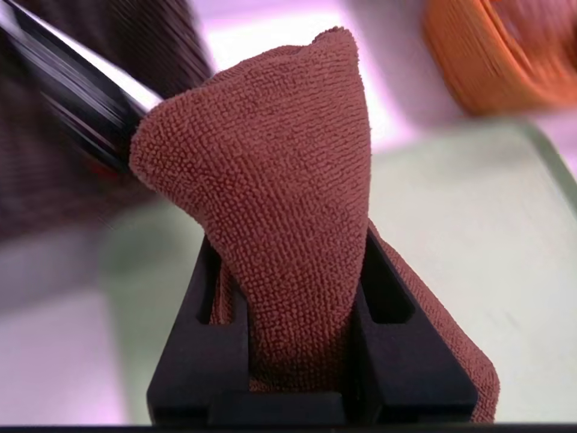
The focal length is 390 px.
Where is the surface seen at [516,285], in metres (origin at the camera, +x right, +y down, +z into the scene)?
(0.170, 0.052, 0.310)

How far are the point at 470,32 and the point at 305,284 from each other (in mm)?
303

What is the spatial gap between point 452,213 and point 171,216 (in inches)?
8.57

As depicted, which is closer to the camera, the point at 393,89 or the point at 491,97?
the point at 491,97

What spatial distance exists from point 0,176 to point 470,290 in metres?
0.349

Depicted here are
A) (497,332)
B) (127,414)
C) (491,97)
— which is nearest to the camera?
(127,414)

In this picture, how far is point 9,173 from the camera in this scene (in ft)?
0.833

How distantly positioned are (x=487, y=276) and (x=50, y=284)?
12.31 inches

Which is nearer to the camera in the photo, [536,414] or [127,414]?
[127,414]

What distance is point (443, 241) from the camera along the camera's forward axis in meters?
0.310

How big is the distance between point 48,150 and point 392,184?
263 millimetres

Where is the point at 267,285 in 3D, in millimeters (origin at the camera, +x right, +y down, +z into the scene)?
(-5, 14, 81)

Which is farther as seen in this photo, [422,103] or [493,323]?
[422,103]

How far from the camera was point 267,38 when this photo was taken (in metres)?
0.352

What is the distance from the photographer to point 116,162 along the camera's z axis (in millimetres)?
197

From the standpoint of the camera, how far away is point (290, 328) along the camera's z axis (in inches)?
3.22

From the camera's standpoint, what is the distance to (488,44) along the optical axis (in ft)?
0.950

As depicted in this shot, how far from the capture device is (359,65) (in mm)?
362

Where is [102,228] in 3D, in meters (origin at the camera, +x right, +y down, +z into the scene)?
(-0.131, 0.009, 0.261)

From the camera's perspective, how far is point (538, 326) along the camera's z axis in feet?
0.989

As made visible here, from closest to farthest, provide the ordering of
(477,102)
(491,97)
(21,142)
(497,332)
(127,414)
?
(127,414), (21,142), (497,332), (491,97), (477,102)

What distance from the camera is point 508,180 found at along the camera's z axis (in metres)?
0.343

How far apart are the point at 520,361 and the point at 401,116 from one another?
20.9 cm
